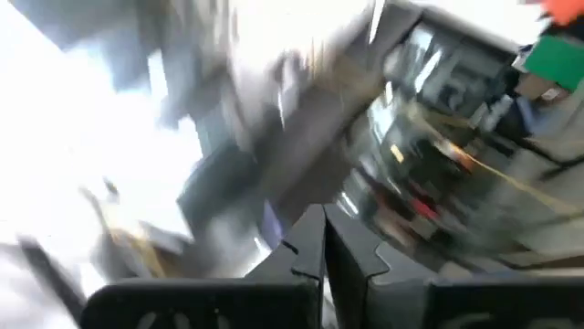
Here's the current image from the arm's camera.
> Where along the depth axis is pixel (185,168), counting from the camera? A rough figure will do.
About 284 centimeters.
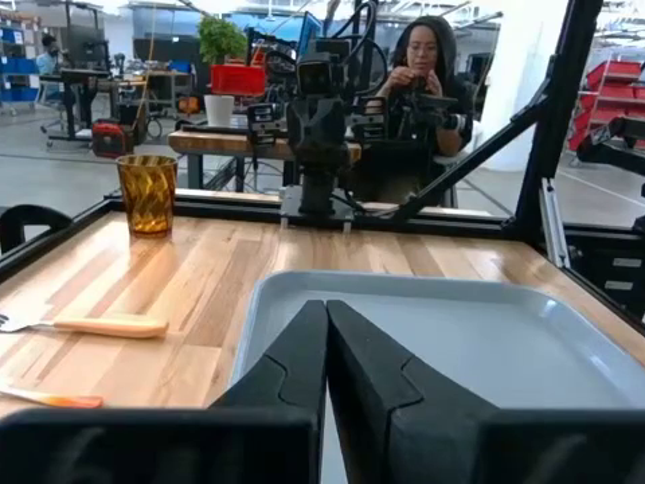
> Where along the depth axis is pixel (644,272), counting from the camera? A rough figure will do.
About 80 centimeters.
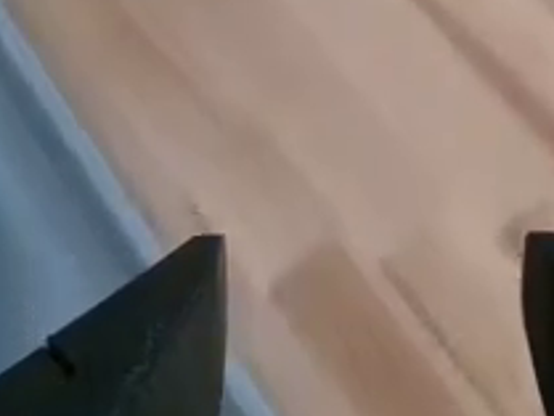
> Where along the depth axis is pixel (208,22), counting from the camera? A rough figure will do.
About 40 centimeters.
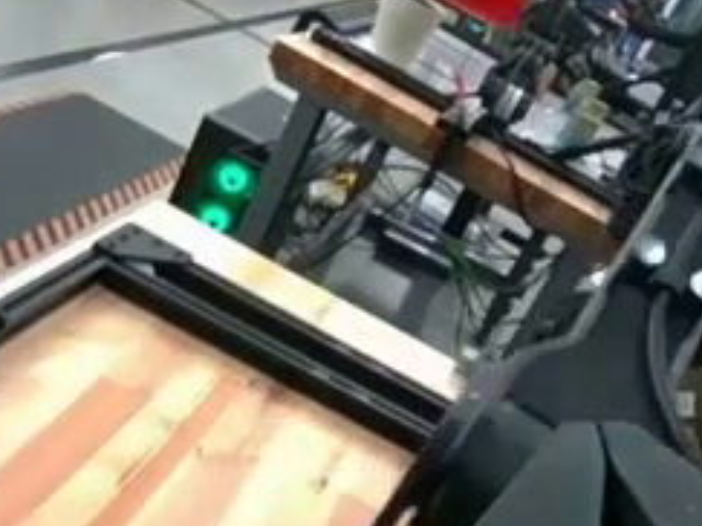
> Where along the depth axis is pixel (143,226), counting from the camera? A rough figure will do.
About 86 centimeters.
